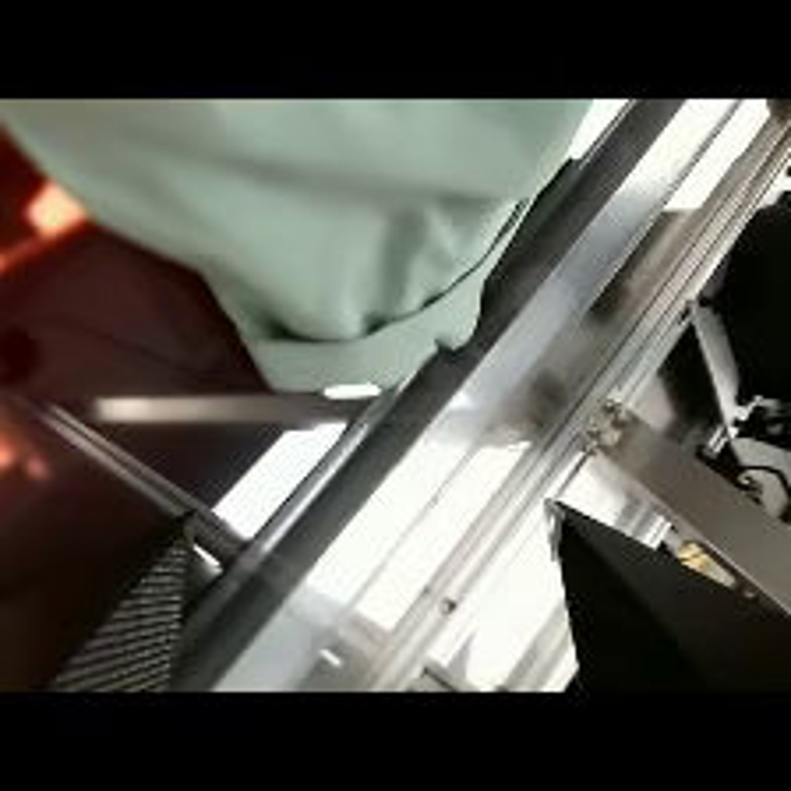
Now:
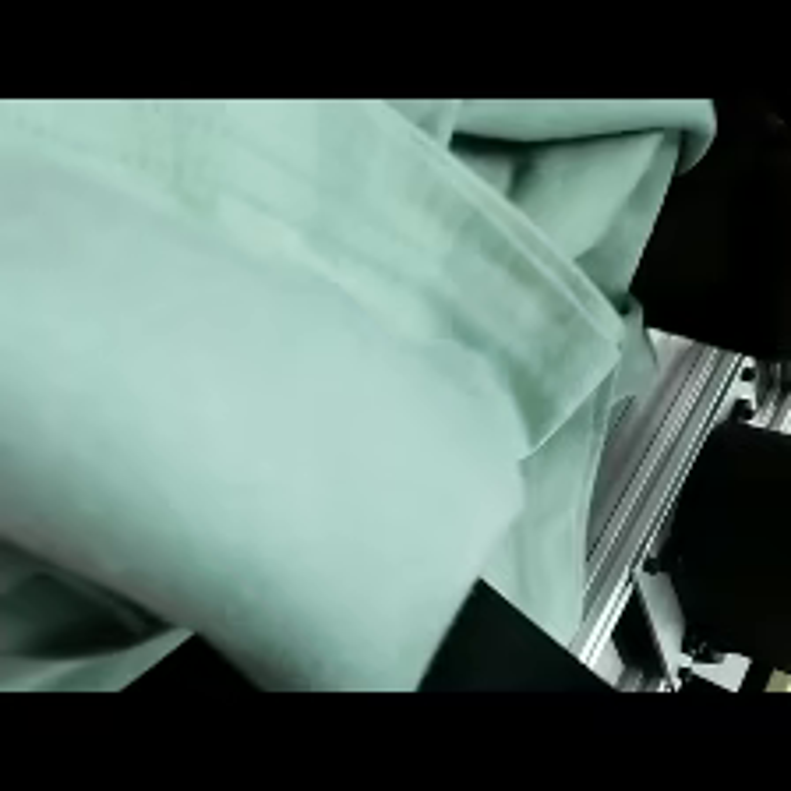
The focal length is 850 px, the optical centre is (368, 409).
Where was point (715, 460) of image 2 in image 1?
[759, 226]
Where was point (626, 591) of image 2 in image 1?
[684, 319]
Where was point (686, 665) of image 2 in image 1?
[742, 417]
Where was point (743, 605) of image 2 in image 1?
[780, 340]
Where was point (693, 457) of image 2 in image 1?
[743, 225]
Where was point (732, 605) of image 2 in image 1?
[772, 343]
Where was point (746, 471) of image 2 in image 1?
[783, 230]
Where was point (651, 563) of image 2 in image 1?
[706, 301]
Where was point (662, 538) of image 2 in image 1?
[715, 284]
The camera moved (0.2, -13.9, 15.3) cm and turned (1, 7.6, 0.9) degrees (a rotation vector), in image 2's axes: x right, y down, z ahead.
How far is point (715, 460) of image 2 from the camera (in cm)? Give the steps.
In image 1: (759, 226)
Lens distortion: small
Without the rotation = (759, 226) rotated by (-1, -7.6, -0.9) degrees = (626, 245)
Shift in y = 245 - 460 = -215 px
Pixels from centre = 245 - 409 = -164 px
Depth = (focal length × move down - pixels from centre × move ahead) / shift = (850 × (-13.9) - (-164) × 15.3) / (-215) = (-11815 - (-2509.2)) / (-215) = -9305.8 / (-215) = 43.3 cm
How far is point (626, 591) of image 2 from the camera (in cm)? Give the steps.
In image 1: (684, 319)
Lens distortion: small
Without the rotation = (684, 319) rotated by (-1, -7.6, -0.9) degrees = (559, 333)
Shift in y = 333 - 591 = -258 px
Pixels from centre = 333 - 409 = -76 px
Depth = (focal length × move down - pixels from centre × move ahead) / shift = (850 × (-13.9) - (-76) × 15.3) / (-258) = (-11815 - (-1162.8)) / (-258) = -10652.2 / (-258) = 41.3 cm
